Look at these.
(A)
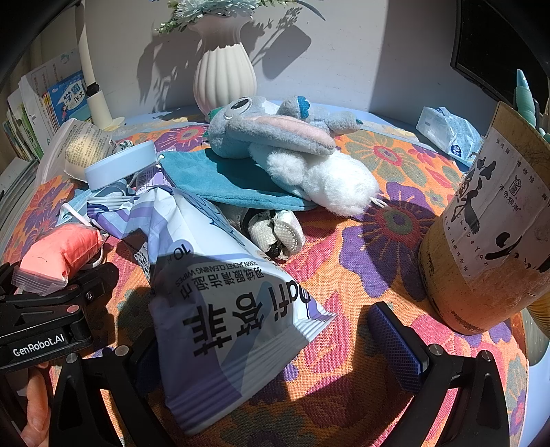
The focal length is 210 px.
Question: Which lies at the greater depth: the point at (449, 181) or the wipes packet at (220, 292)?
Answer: The point at (449, 181).

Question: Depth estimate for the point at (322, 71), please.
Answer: 28.3 cm.

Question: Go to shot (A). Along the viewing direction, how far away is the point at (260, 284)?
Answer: 7.5 cm.

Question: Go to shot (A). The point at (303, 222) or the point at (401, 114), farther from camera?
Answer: The point at (401, 114).

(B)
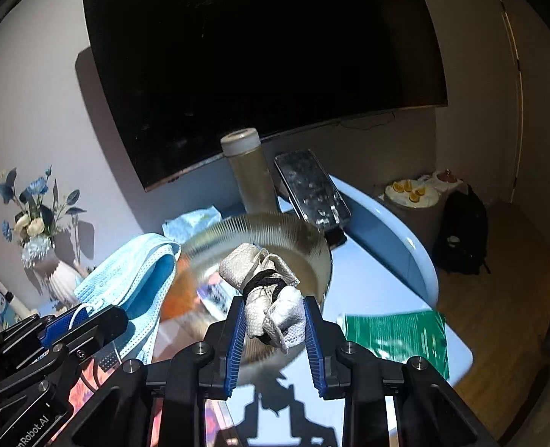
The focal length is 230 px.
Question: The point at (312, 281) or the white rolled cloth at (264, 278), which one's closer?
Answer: The white rolled cloth at (264, 278).

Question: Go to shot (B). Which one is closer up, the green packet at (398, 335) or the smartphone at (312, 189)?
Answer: The green packet.

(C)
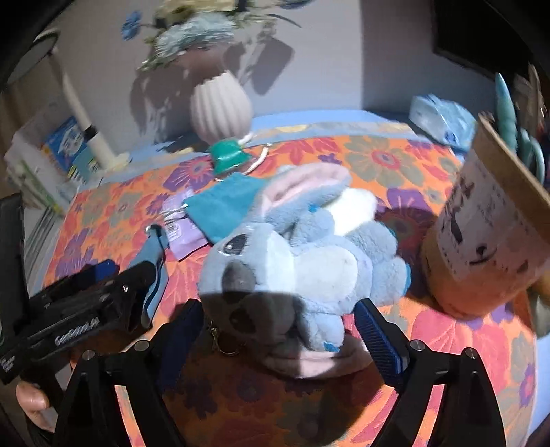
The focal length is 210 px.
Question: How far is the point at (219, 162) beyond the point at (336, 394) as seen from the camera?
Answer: 12.6 cm.

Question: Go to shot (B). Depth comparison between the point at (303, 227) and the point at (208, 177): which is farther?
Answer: The point at (208, 177).

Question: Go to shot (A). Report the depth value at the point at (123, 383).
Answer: 4.4 cm.

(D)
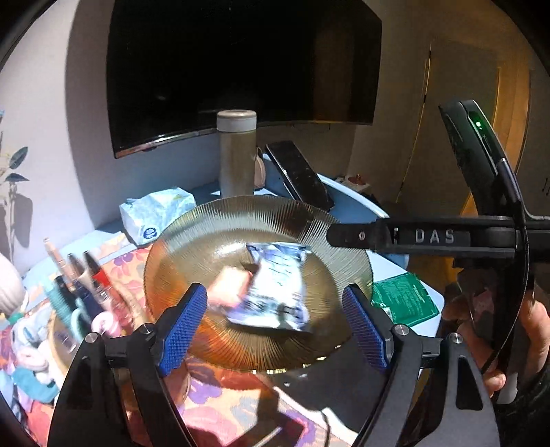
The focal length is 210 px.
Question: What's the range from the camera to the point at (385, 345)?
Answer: 6.2 cm.

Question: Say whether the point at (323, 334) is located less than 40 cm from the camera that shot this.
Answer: Yep.

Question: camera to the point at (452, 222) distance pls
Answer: 7.2 cm.

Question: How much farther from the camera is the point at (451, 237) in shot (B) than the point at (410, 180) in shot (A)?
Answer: 78.7 cm.

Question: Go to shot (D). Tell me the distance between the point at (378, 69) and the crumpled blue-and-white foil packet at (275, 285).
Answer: 94.6 cm.

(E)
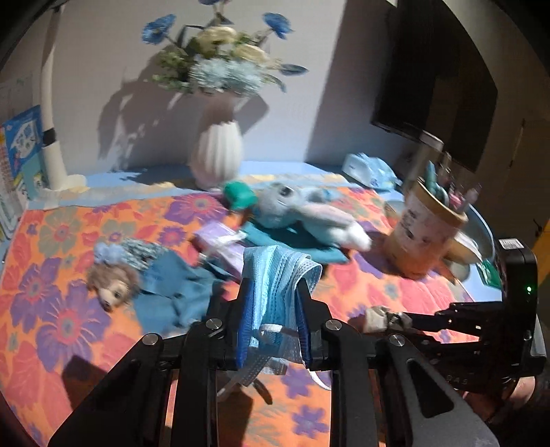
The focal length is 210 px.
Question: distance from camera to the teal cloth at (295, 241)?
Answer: 27.3 cm.

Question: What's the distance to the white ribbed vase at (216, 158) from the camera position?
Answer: 30.3 cm.

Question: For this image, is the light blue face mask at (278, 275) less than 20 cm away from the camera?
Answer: Yep.

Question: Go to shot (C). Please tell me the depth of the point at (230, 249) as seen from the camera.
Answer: 11.7 cm.

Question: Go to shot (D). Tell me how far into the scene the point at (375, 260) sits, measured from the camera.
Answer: 34.5 cm.

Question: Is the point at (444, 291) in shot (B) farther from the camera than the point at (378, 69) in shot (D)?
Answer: Yep.

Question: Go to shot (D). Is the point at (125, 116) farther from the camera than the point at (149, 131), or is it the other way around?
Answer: The point at (149, 131).

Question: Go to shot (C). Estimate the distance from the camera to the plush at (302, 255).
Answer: 11.4 cm.

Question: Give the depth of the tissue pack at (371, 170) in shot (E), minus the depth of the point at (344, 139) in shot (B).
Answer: -18.6 cm.

